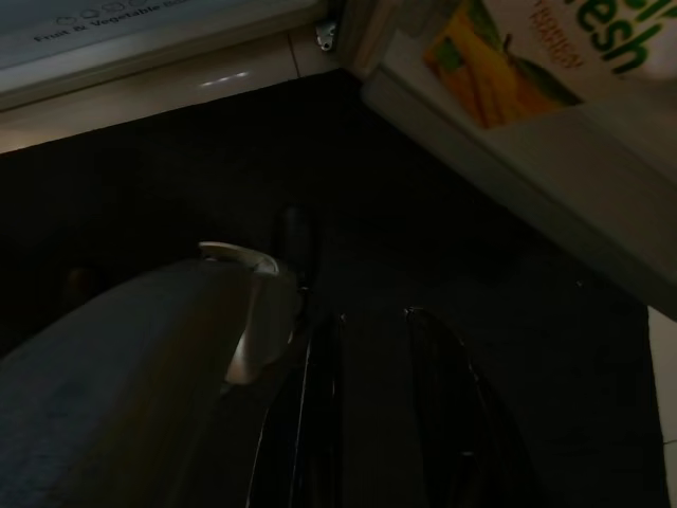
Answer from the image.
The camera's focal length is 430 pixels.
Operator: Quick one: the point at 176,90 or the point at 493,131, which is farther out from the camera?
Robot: point at 176,90
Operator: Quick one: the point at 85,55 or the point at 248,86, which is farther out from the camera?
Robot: point at 248,86
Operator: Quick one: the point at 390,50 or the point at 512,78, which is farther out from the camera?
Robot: point at 390,50
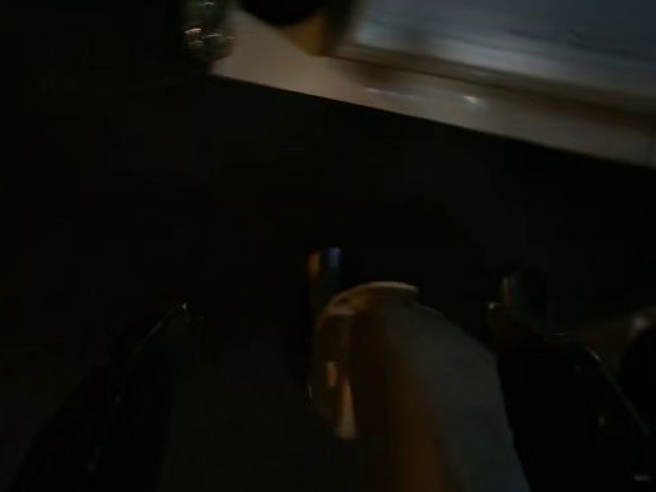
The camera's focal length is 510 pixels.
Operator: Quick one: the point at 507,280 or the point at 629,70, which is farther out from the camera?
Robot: point at 507,280
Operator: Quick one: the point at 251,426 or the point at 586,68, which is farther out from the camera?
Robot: point at 251,426
